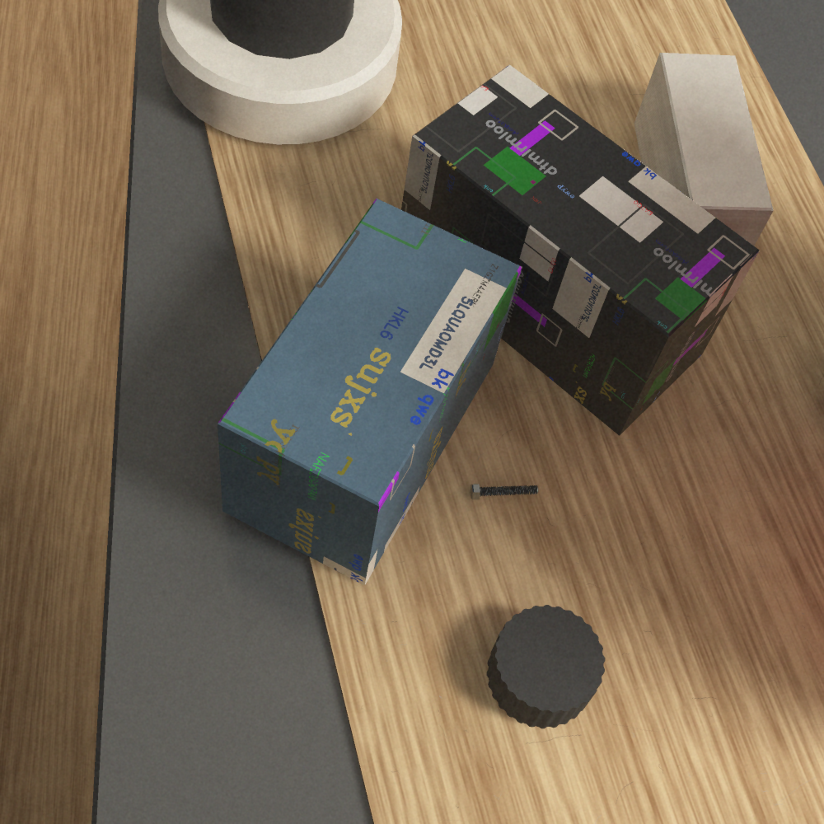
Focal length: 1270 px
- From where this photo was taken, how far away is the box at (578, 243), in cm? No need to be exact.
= 49
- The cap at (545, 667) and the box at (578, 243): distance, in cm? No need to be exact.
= 16
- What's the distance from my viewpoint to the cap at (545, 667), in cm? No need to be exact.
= 46
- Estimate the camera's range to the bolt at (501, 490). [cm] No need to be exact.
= 52
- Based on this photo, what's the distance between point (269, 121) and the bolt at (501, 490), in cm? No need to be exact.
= 21
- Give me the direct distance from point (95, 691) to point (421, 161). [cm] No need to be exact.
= 76
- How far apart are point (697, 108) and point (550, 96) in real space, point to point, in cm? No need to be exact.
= 8
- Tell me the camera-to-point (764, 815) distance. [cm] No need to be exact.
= 47
